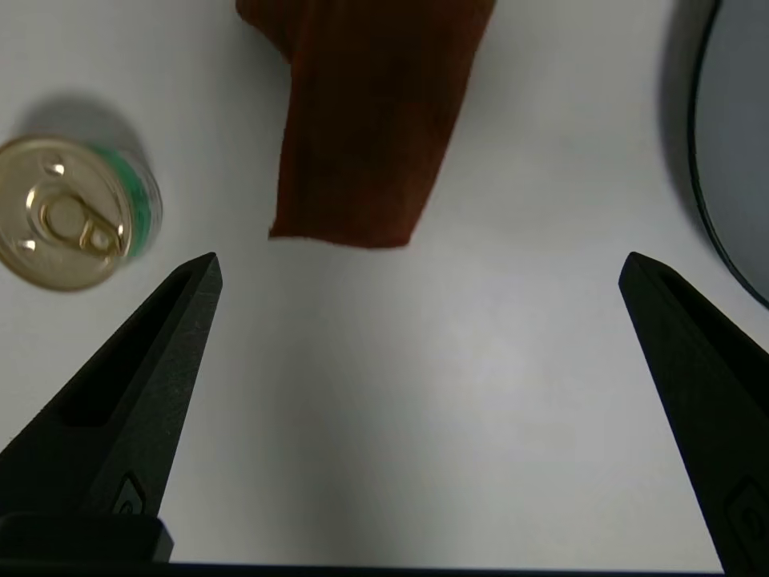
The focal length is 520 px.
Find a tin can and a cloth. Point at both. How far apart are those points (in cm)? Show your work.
Tin can: at (69, 211), depth ~ 22.0 cm
Cloth: at (379, 53), depth ~ 19.7 cm
Gap across the image ~ 14.3 cm
Depth gap = 22.0 - 19.7 = 2.3 cm
Total distance = sqrt(gap across the image**2 + depth gap**2) = sqrt(14.3**2 + 2.3**2) = 14.5 cm
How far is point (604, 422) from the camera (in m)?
0.275
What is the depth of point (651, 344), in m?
0.113
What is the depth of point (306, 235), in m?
0.210
